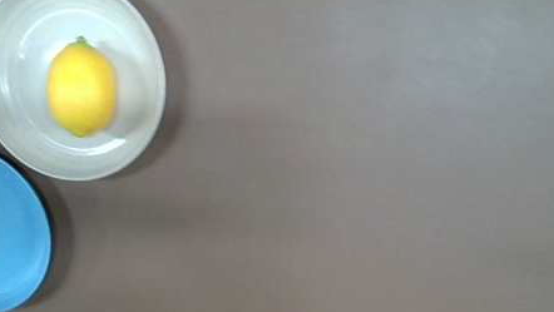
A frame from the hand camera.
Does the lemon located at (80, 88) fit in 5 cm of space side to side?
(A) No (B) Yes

A

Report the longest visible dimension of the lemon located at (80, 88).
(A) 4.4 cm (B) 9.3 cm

B

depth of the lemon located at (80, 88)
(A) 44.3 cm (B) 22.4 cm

A

